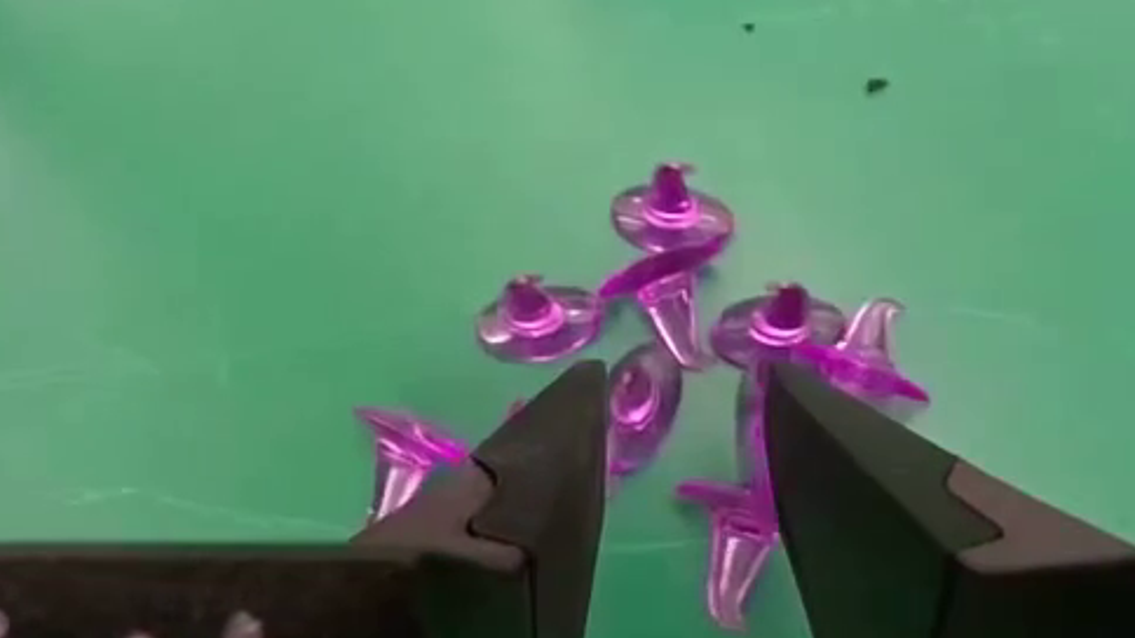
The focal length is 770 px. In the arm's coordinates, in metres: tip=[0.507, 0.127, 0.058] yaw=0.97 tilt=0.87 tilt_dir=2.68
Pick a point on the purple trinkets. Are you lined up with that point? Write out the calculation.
Purple trinkets: at (669, 343)
Where the gripper would land, going straight down: (700, 452)
Gap right in the picture ~ -0.005 m
Gap up in the picture ~ 0.020 m
Picture right, in the arm's axes = (cos(yaw), sin(yaw)) = (cos(0.97), sin(0.97)) = (0.565, 0.825)
Picture up, in the arm's axes = (-sin(yaw), cos(yaw)) = (-0.825, 0.565)
Move = gap right * picture right + gap up * picture up = -0.005 * (0.565, 0.825) + 0.020 * (-0.825, 0.565) = (-0.019, 0.007) m
New position = tip + move = (0.507, 0.127) + (-0.019, 0.007) = (0.488, 0.134) m
Distance to move = sqrt((-0.019)**2 + 0.007**2) = 0.02025 m
Lined up (within 0.02 m)? 0.02025 >= 0.02, so no
